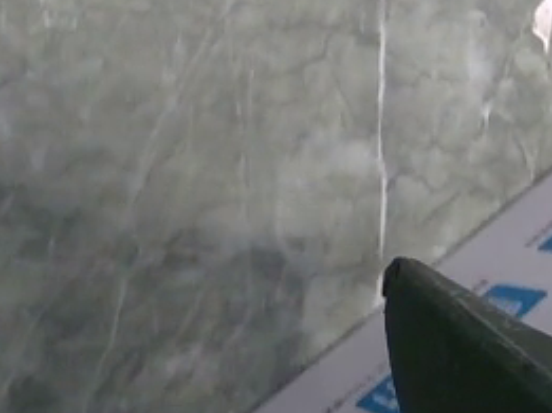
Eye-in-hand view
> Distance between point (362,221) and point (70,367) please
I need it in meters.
0.077
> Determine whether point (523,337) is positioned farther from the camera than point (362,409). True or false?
False
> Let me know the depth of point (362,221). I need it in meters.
0.201
